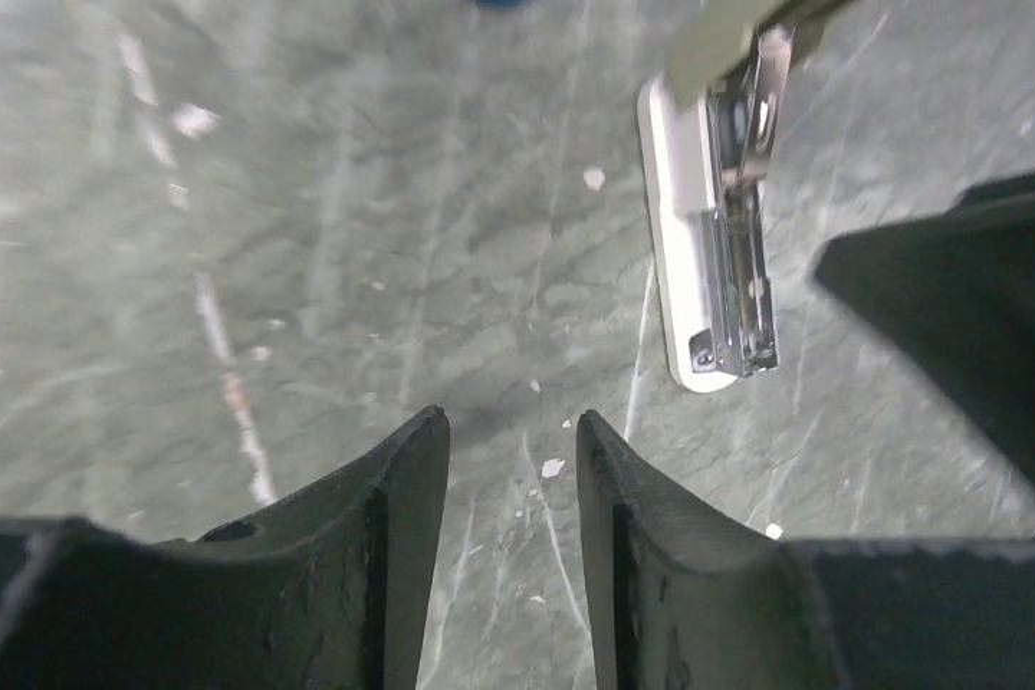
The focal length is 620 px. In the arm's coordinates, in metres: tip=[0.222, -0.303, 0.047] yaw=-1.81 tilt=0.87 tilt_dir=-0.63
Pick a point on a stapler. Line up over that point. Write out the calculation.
Stapler: at (713, 99)
Where the gripper would land: (456, 390)
Offset right in the image ≈ 0.069 m
Offset up in the image ≈ 0.087 m
Image right, in the arm's axes = (cos(yaw), sin(yaw)) = (cos(-1.81), sin(-1.81)) = (-0.237, -0.972)
Image up, in the arm's axes = (-sin(yaw), cos(yaw)) = (0.972, -0.237)
Move = offset right × image right + offset up × image up = 0.069 × (-0.237, -0.972) + 0.087 × (0.972, -0.237) = (0.068, -0.088) m
New position = tip + move = (0.222, -0.303) + (0.068, -0.088) = (0.290, -0.391) m
Length of the move = √(0.068² + (-0.088)²) = 0.111 m
Lined up before moving (within 0.02 m)? 0.111 ≥ 0.02, so no
